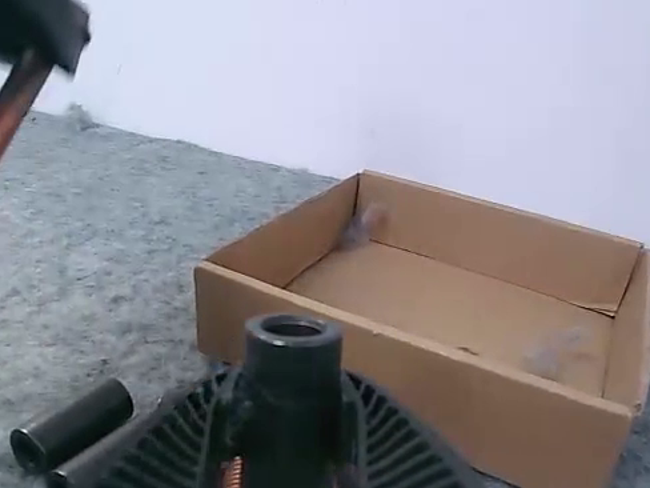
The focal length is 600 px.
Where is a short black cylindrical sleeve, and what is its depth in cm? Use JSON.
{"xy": [289, 448], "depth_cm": 11.1}
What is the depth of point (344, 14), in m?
0.42
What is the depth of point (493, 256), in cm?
33.3
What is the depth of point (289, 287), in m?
0.30
